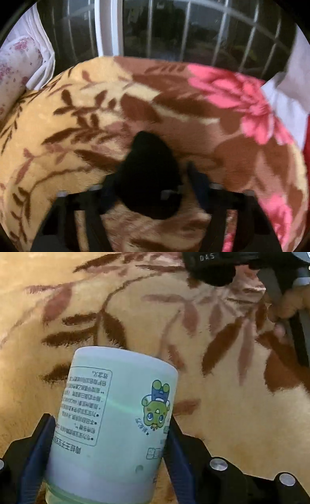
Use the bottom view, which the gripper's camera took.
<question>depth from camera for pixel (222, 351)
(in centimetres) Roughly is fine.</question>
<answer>24 centimetres</answer>
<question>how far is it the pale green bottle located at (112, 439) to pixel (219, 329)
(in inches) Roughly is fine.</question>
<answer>8 inches</answer>
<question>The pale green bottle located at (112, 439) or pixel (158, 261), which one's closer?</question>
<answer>The pale green bottle located at (112, 439)</answer>
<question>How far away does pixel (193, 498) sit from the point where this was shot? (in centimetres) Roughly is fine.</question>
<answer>7 centimetres</answer>
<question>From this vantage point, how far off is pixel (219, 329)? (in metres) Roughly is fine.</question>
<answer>0.25 metres</answer>
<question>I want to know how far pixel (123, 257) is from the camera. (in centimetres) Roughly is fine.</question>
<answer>30 centimetres</answer>
